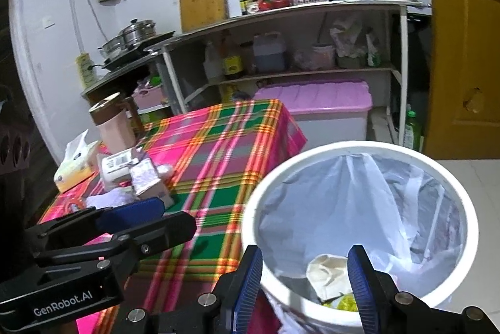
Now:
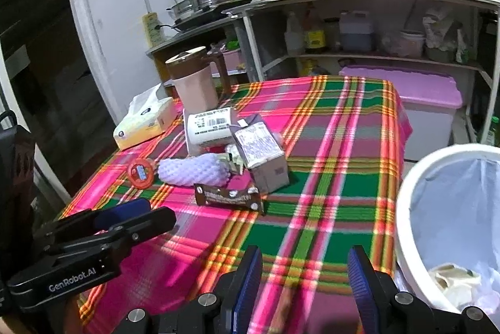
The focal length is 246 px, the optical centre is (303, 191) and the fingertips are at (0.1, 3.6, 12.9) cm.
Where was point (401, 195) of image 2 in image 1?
[251, 199]
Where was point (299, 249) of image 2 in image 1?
[173, 255]
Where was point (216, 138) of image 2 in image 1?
[122, 175]
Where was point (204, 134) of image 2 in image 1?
[114, 173]
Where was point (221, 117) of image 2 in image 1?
[124, 157]
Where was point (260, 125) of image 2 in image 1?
[146, 160]
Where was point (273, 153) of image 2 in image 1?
[152, 181]
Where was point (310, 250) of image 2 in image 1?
[180, 254]
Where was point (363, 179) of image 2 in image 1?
[228, 191]
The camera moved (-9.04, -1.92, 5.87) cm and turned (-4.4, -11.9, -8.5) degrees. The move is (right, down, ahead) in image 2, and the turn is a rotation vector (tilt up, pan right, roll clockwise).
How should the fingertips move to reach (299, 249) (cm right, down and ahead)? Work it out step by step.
In image 1: (173, 255)
Lens distortion: too large to triangulate
Depth by eye ≈ 20.2 cm
Right of the camera = (x − centre x) × depth ÷ focal length = (299 − 303) × 20.2 ÷ 246 = -0.3 cm
Down from the camera = (y − centre y) × depth ÷ focal length = (249 − 191) × 20.2 ÷ 246 = 4.8 cm
Offset = (right, down, depth) − fingertips = (-0.3, 4.8, 20.2) − (0.1, 3.6, 12.9) = (-0.4, 1.2, 7.3) cm
Is that point where the fingertips would close? no
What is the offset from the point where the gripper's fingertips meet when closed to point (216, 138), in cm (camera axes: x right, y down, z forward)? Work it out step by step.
In image 1: (122, 175)
Lens distortion: too large to triangulate
Depth by eye ≈ 28.4 cm
Right of the camera ≈ -10.7 cm
Down from the camera ≈ -6.5 cm
Offset = (right, down, depth) − fingertips = (-10.7, -6.5, 28.4) − (0.1, 3.6, 12.9) = (-10.8, -10.1, 15.5) cm
Is that point where the fingertips would close? no
